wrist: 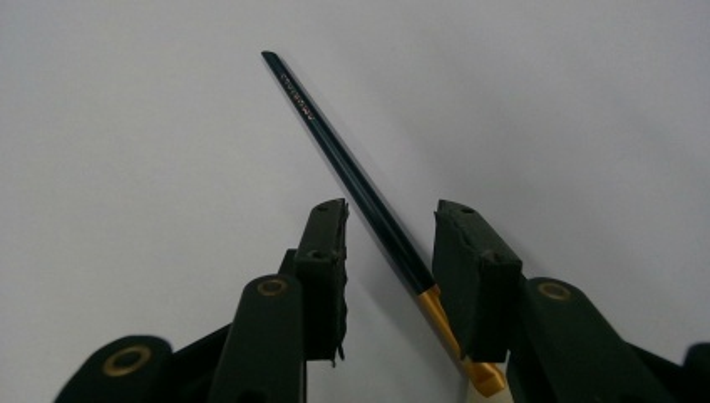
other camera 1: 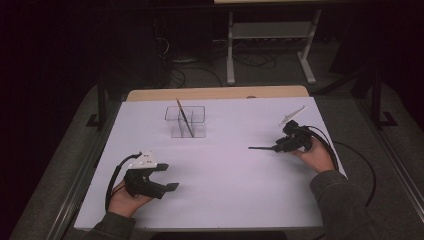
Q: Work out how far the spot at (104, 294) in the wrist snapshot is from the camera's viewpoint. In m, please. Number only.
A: 0.131
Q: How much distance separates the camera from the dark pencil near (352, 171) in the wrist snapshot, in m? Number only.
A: 0.131
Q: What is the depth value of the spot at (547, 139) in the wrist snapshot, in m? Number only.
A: 0.128
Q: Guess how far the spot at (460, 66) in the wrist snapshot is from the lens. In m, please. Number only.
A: 0.137
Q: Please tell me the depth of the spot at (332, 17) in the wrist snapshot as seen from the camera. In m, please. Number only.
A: 0.148
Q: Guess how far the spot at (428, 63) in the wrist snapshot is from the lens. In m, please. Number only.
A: 0.139
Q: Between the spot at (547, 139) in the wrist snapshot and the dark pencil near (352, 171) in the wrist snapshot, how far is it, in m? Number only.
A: 0.070
